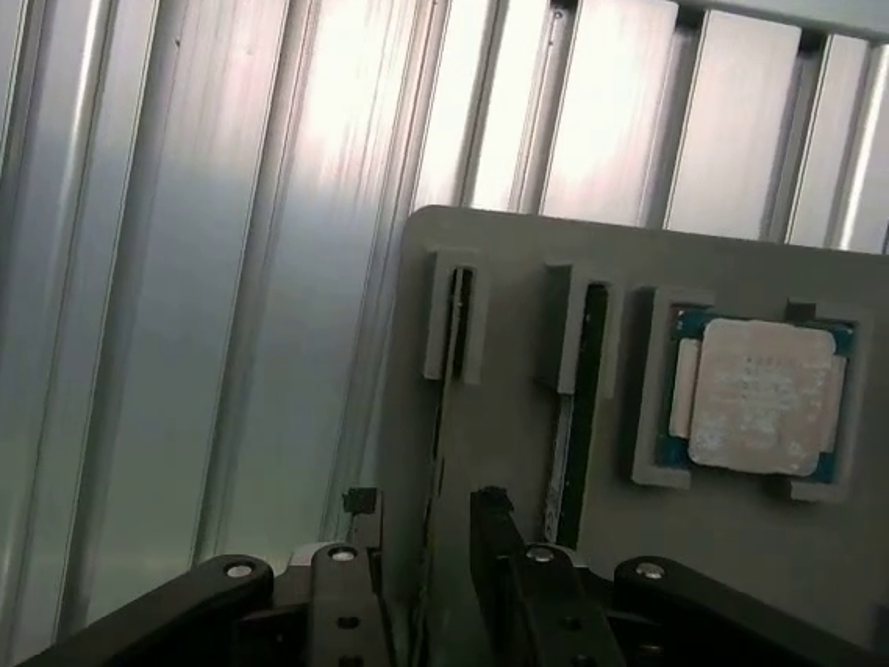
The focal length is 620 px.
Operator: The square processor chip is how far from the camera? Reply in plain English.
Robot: The distance between the lens and the square processor chip is 17.4 cm.
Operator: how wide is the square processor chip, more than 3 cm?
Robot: yep
